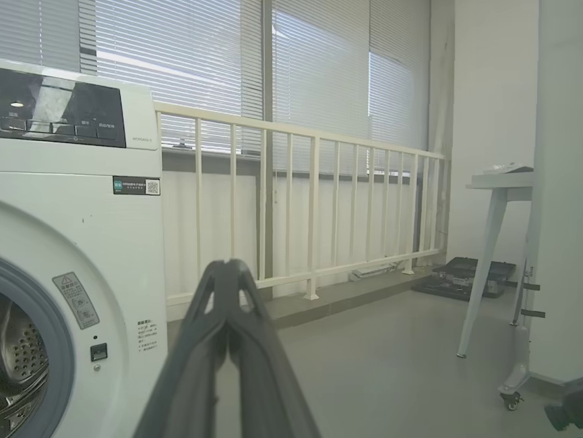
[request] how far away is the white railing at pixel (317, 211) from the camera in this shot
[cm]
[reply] 177
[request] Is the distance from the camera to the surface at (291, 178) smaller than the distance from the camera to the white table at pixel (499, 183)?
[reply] no
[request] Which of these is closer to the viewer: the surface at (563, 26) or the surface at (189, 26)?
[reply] surface at (563, 26)
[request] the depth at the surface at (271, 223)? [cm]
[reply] 169
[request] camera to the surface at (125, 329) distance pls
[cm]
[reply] 42
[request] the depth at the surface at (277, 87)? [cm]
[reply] 174
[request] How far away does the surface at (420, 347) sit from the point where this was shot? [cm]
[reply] 152
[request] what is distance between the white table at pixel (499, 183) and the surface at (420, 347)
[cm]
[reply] 76
